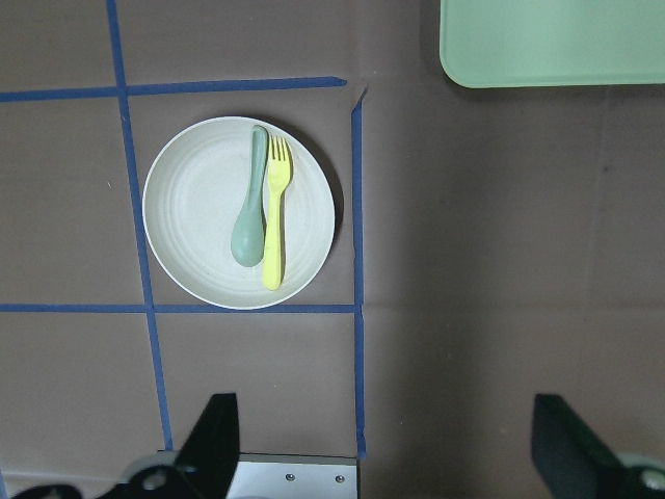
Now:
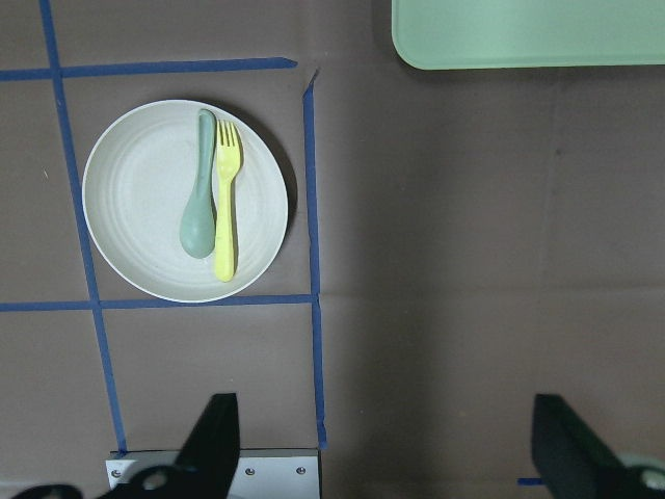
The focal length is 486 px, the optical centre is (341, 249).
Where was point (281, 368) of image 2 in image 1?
[322, 376]
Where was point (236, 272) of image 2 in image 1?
[283, 281]
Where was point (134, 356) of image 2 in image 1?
[183, 359]
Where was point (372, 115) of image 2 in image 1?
[418, 132]
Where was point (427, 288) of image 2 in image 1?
[470, 302]
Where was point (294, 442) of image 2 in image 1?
[334, 450]
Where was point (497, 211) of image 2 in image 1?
[542, 227]
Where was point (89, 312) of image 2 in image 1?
[144, 315]
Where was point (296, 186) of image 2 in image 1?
[343, 199]
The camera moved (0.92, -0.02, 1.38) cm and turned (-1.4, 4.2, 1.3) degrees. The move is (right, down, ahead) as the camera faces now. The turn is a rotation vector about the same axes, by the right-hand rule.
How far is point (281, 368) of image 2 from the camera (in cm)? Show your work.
Same point in image 1: (322, 376)
Lens distortion: small
With the camera's turn undone = (322, 376) rotated by (1.4, -4.2, -1.3) degrees = (289, 365)
Parallax in x = 289 - 281 = 8 px, too small to triangulate
Depth ≈ 55.2 cm
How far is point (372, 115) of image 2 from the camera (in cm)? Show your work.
Same point in image 1: (418, 132)
Lens distortion: small
With the camera's turn undone = (418, 132) rotated by (1.4, -4.2, -1.3) degrees = (379, 119)
Parallax in x = 379 - 372 = 7 px, too small to triangulate
Depth ≈ 47.2 cm
